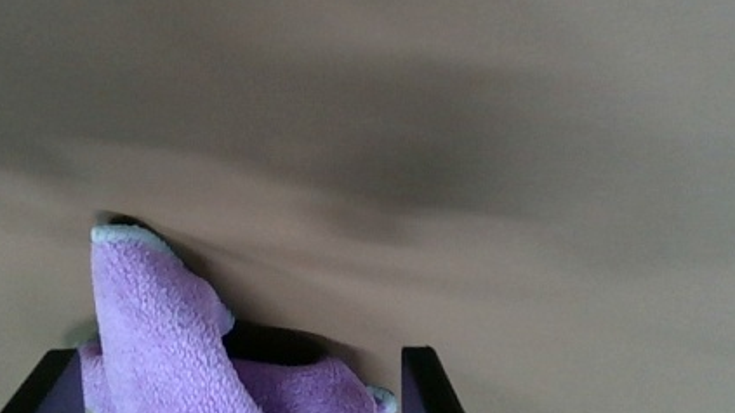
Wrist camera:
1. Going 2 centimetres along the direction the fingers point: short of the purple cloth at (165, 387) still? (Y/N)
Y
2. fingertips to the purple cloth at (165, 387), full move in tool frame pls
2.6 centimetres to the left, then 2.8 centimetres down, then 4.0 centimetres forward
